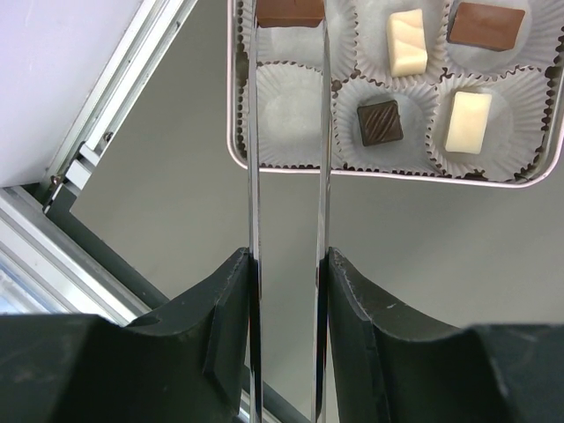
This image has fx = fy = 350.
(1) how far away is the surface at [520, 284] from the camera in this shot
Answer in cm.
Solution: 24.9
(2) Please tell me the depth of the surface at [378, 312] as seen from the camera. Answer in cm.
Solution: 8.0
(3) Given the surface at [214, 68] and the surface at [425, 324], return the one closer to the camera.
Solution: surface at [425, 324]
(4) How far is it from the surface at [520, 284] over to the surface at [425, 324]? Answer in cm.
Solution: 23.2
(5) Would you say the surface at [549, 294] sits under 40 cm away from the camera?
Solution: yes
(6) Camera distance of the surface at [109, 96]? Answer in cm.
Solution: 32.4
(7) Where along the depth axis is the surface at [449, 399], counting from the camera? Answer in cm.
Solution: 4.1
